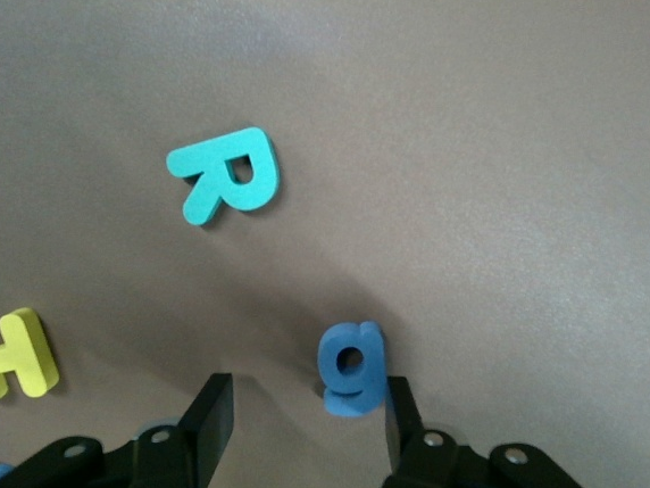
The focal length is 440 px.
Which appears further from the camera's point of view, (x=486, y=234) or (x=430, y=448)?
(x=486, y=234)

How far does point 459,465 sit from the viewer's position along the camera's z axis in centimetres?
10.8

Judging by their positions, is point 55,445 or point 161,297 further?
point 161,297

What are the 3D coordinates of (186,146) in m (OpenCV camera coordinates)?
(-0.047, -0.033, 0.151)

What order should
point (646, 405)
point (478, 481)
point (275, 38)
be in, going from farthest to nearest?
1. point (646, 405)
2. point (275, 38)
3. point (478, 481)

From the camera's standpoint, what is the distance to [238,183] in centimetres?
14.7

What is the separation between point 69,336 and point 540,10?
0.199 m

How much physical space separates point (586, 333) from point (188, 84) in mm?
167

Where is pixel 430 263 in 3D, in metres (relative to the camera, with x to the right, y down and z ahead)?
(0.037, 0.007, 0.156)

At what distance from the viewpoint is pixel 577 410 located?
16.5 cm

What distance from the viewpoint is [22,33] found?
0.477 ft

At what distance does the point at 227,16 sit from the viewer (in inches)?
5.62

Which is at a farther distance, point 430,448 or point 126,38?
point 126,38

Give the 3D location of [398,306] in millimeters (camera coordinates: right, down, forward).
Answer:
(27, 23, 159)

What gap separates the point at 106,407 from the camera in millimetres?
170

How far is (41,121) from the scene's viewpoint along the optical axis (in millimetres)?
150

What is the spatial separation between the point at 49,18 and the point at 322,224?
0.111 meters

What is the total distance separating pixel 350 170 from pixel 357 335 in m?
0.057

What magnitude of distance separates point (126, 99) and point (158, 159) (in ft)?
0.072

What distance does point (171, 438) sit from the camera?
4.48 inches

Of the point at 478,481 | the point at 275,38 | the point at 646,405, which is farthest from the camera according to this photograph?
the point at 646,405

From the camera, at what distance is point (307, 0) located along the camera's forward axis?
141 mm

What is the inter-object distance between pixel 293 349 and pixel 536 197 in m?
0.102
